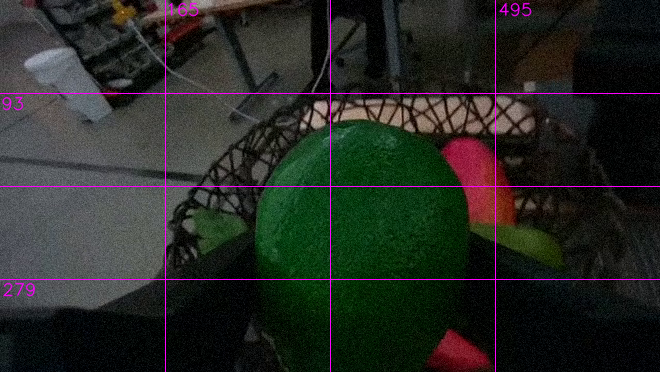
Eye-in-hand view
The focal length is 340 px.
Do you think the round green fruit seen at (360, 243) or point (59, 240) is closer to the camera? the round green fruit seen at (360, 243)
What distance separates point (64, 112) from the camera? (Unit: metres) roughly 3.32m
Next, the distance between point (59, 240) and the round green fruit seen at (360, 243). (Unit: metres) roughly 2.35m
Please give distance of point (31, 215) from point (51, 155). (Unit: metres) roughly 0.82m
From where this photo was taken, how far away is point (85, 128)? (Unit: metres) roughly 2.92m
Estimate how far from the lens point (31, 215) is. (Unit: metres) roughly 2.09m
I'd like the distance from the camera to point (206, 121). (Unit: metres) roughly 2.48m
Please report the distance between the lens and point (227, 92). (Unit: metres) roughly 2.74m
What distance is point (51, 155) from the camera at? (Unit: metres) roughly 2.67m
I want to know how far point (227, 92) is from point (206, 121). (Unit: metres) roughly 0.40m
